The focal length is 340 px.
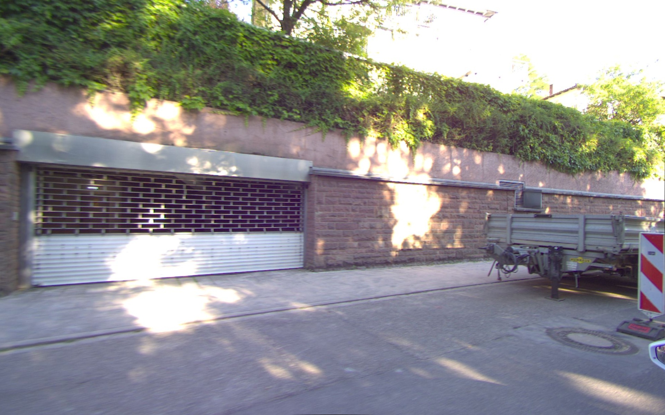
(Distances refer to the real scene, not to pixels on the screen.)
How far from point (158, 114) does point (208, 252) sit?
9.78 ft

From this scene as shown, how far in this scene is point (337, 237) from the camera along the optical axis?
8481mm

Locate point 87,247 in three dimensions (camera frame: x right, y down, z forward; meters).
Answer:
(-4.62, 0.67, 6.37)

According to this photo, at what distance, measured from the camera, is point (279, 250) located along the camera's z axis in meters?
8.31

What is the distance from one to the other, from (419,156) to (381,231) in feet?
9.71

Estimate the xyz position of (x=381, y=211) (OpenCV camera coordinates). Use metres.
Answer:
(1.25, 0.05, 9.18)

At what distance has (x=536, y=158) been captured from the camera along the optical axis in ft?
44.5

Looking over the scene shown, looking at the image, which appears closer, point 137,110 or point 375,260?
point 137,110

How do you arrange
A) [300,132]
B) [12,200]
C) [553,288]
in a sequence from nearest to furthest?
1. [12,200]
2. [553,288]
3. [300,132]

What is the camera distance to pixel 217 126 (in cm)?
766

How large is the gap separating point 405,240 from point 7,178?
845 centimetres

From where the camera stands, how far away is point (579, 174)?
1496cm

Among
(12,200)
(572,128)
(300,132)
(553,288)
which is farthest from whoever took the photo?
(572,128)

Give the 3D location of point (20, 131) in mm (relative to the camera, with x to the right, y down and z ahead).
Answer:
(-5213, -1254, 5659)

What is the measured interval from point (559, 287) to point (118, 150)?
29.5ft

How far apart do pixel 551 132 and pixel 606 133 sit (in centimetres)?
426

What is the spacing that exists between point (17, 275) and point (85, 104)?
3145 mm

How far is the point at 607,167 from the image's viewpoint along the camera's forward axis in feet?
52.2

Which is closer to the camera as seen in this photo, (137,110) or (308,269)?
(137,110)

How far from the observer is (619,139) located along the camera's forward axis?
16.2 meters

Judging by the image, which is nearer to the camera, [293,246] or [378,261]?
[293,246]

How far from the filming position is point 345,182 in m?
8.64

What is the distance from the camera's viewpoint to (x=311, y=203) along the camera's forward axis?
822 cm
